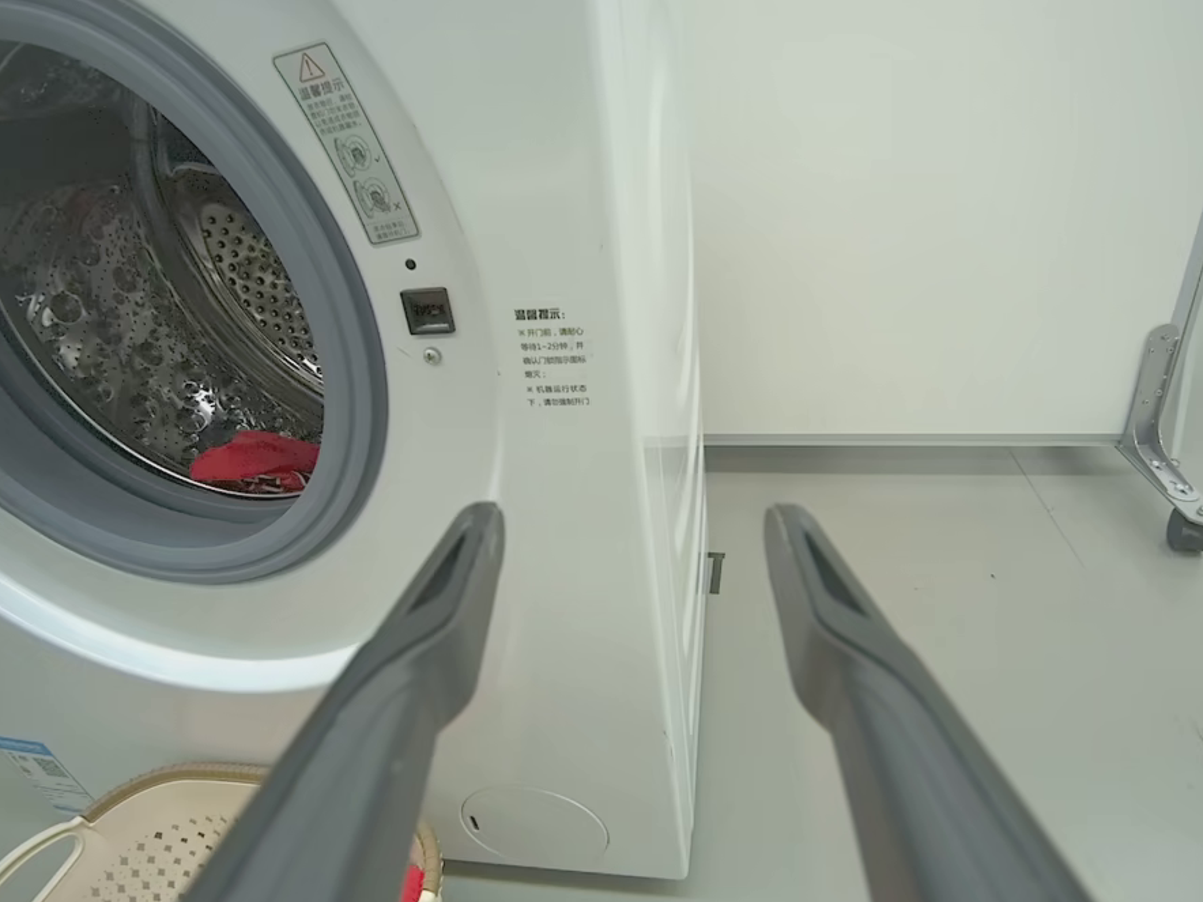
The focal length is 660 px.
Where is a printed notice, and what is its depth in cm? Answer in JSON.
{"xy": [557, 351], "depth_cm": 27.3}
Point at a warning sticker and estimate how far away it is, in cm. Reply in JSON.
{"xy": [309, 65], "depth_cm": 24.5}
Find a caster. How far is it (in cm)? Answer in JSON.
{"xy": [1185, 535], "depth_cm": 73.5}
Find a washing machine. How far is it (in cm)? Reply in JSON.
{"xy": [55, 328], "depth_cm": 47.2}
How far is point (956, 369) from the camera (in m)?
0.834
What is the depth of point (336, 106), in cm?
25.1
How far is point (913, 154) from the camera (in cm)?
71.4
